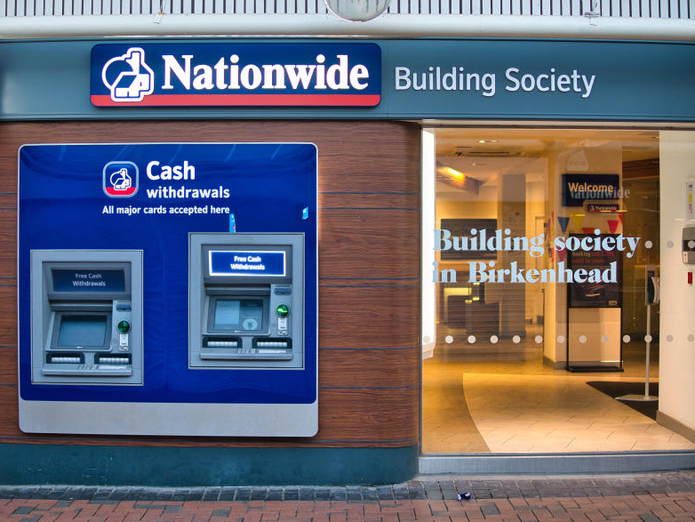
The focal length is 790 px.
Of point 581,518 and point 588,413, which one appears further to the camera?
point 588,413

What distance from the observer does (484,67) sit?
604 cm

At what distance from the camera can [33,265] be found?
6.05 meters

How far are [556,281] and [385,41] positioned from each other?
235 centimetres

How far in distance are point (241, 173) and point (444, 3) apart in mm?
2048

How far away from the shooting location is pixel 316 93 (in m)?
5.92

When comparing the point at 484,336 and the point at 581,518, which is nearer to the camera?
the point at 581,518

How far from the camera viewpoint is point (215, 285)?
6033mm

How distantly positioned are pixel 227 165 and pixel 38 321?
6.12 ft

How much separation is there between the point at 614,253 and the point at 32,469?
4940 mm

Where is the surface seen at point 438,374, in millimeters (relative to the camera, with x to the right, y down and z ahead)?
(744, 928, 6514)

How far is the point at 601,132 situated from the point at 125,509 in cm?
466

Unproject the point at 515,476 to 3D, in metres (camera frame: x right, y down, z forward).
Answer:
(1.32, 1.69, 6.30)

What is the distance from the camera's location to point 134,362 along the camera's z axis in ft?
19.8

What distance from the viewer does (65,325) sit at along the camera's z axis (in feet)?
20.2

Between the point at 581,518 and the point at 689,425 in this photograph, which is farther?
the point at 689,425

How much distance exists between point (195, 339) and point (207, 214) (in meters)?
0.94

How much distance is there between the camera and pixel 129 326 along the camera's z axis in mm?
6018

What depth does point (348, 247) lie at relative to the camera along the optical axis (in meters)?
6.00

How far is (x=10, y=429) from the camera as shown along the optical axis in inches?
241

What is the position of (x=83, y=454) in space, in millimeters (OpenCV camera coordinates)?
(-2013, 1479, 6095)
